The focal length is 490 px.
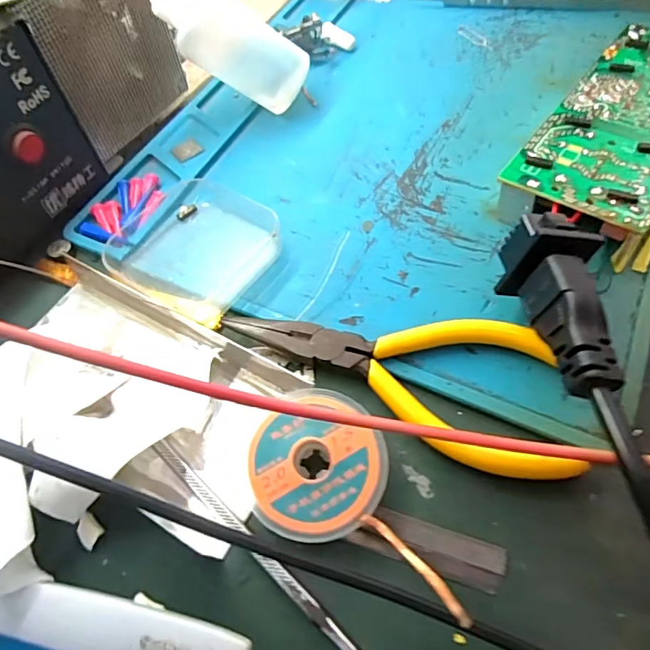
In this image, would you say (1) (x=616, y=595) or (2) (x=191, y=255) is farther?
(2) (x=191, y=255)

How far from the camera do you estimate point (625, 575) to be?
0.475ft

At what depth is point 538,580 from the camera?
0.480ft

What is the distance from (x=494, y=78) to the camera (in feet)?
0.884

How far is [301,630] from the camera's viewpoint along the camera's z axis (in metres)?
0.141

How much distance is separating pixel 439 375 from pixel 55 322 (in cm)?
15.8

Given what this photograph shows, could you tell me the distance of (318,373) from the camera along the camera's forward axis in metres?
0.187

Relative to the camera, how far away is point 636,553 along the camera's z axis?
0.482ft

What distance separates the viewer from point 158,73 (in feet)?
0.856

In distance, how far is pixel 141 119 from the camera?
0.858ft

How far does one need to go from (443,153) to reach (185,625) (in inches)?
8.66

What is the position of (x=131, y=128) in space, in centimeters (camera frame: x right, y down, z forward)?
(-10.4, -10.6, 25.7)

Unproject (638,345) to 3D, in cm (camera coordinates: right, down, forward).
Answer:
(11.2, 0.7, 17.9)

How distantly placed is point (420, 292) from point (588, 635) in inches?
4.69

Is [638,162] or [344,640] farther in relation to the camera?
[638,162]

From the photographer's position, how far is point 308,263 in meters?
0.211

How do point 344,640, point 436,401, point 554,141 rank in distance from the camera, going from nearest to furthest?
point 344,640
point 436,401
point 554,141

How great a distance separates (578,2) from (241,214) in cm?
24.9

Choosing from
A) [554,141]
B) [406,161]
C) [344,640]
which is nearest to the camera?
[344,640]

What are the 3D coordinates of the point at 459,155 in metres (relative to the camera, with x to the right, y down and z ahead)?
(0.066, -0.083, 0.240)

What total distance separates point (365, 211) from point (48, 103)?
14.6 centimetres

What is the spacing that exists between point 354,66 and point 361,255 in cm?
14.8

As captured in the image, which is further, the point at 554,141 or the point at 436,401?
the point at 554,141
